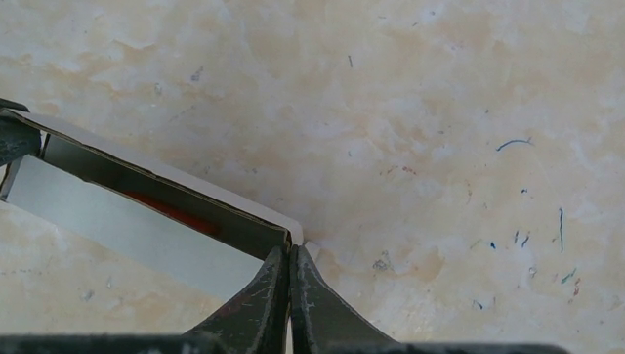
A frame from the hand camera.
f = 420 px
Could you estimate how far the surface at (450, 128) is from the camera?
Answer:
0.245 meters
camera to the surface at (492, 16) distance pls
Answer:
0.253 meters
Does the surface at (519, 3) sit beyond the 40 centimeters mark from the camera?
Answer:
no
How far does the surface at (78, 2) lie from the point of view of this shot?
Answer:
0.261 meters
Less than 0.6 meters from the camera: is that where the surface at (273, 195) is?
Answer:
yes
